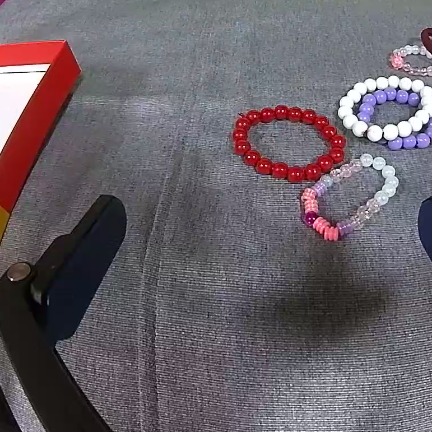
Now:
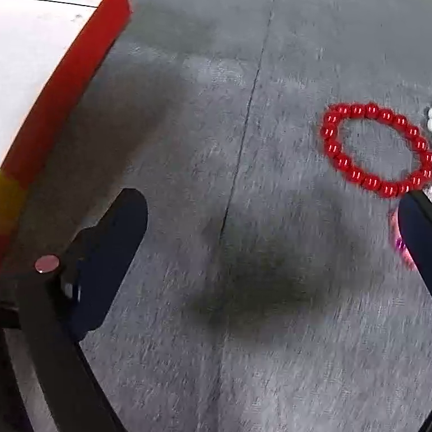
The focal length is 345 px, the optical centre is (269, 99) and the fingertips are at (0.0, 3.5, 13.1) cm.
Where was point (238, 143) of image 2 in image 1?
[166, 158]
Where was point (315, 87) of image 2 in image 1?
[232, 103]
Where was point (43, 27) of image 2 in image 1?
[14, 94]
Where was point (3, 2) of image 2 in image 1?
out of view
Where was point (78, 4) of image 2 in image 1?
[35, 71]
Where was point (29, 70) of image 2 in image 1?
[4, 129]
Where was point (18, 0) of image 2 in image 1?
out of view
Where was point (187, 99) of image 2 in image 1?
[126, 132]
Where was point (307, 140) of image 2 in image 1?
[225, 147]
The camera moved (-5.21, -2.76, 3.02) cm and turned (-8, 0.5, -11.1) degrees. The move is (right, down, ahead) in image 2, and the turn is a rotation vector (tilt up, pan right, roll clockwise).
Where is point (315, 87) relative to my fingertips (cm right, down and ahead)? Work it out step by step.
Same point in image 1: (232, 103)
Lens distortion: small
Without the rotation = (232, 103) rotated by (8, -0.5, 11.1) degrees = (233, 47)
Shift in x = 233 - 315 = -82 px
Pixels from centre = 233 - 269 = -36 px
Depth = (focal length * move right - pixels from centre * move ahead) / shift = (345 * (-5.21) - (-36) * 3.02) / (-82) = (-1797.45 - (-108.72)) / (-82) = -1688.73 / (-82) = 20.6 cm
Right of the camera = (x - centre x) * depth / focal length = (315 - 269) * 20.6 / 345 = 2.7 cm
Down from the camera = (y - centre y) * depth / focal length = (87 - 99) * 20.6 / 345 = -0.7 cm
From the fingertips = (right, down, depth) - fingertips = (2.7, -0.7, 20.6) - (0.0, 3.5, 13.1) = (2.7, -4.2, 7.5) cm
Would the fingertips close on that exact spot? no
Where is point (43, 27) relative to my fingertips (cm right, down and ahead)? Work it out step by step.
Same point in image 1: (14, 94)
Lens distortion: large, but it mostly cancels out here
Without the rotation = (14, 94) rotated by (8, -0.5, 11.1) degrees = (14, -6)
Shift in y = -6 - 27 = -33 px
Pixels from centre = -6 - 99 = -105 px
Depth = (focal length * move down - pixels from centre * move ahead) / shift = (345 * (-2.76) - (-105) * 3.02) / (-33) = (-952.2 - (-317.1)) / (-33) = -635.1 / (-33) = 19.2 cm
Right of the camera ≈ -15.1 cm
Down from the camera ≈ -4.8 cm
From the fingertips = (right, down, depth) - fingertips = (-15.1, -4.8, 19.2) - (0.0, 3.5, 13.1) = (-15.1, -8.3, 6.1) cm
Would the fingertips close on that exact spot? no
